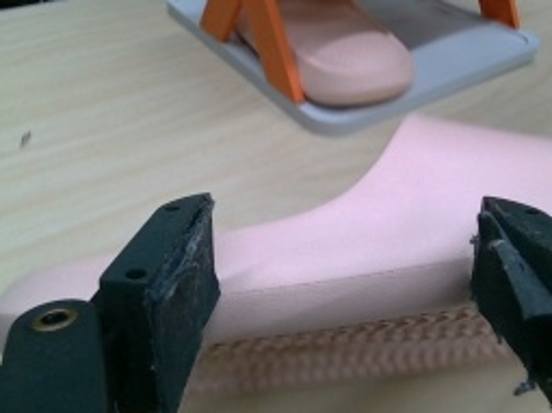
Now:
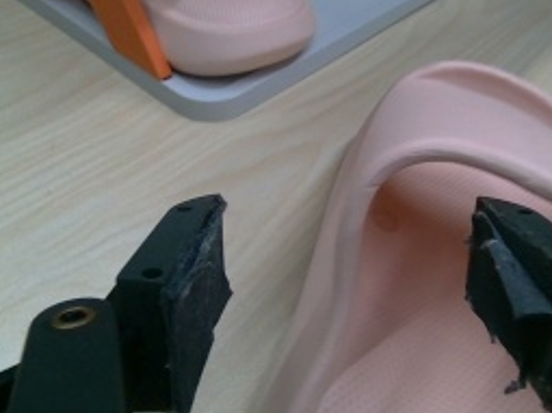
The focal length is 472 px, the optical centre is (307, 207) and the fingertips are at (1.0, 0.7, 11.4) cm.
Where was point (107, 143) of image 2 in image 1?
[254, 142]
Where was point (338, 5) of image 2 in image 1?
[439, 62]
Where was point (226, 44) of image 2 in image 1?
[345, 83]
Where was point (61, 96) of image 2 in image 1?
[228, 109]
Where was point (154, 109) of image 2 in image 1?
[289, 124]
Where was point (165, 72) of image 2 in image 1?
[300, 99]
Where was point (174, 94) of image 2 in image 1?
[304, 115]
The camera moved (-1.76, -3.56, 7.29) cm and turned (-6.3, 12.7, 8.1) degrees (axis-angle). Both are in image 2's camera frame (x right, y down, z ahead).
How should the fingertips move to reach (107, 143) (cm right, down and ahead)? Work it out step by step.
Same point in image 1: (254, 142)
Lens distortion: small
With the camera's turn undone = (254, 142) rotated by (6.3, -12.7, -8.1) degrees = (128, 100)
Parallax in y = 100 - 143 = -43 px
Pixels from centre = 100 - 207 = -107 px
Depth = (focal length * move down - pixels from centre * move ahead) / parallax = (472 * (-3.56) - (-107) * 7.29) / (-43) = (-1680.32 - (-780.03)) / (-43) = -900.29 / (-43) = 20.9 cm
Right of the camera = (x - centre x) * depth / focal length = (107 - 307) * 20.9 / 472 = -8.9 cm
Down from the camera = (y - centre y) * depth / focal length = (143 - 207) * 20.9 / 472 = -2.8 cm
From the fingertips = (right, down, depth) - fingertips = (-8.9, -2.8, 20.9) - (1.0, 0.7, 11.4) = (-9.9, -3.5, 9.5) cm
Is that point where the fingertips would close? no
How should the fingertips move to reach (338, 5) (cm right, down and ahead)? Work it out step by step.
Same point in image 1: (439, 62)
Lens distortion: small
With the camera's turn undone = (439, 62) rotated by (6.3, -12.7, -8.1) degrees = (309, -2)
Parallax in x = 309 - 338 = -29 px
Pixels from centre = 309 - 307 = 2 px
Depth = (focal length * move right - pixels from centre * move ahead) / parallax = (472 * (-1.76) - 2 * 7.29) / (-29) = (-830.72 - 14.58) / (-29) = -845.3 / (-29) = 29.1 cm
Right of the camera = (x - centre x) * depth / focal length = (338 - 307) * 29.1 / 472 = 1.9 cm
Down from the camera = (y - centre y) * depth / focal length = (5 - 207) * 29.1 / 472 = -12.5 cm
From the fingertips = (right, down, depth) - fingertips = (1.9, -12.5, 29.1) - (1.0, 0.7, 11.4) = (0.9, -13.2, 17.7) cm
Is that point where the fingertips would close? no
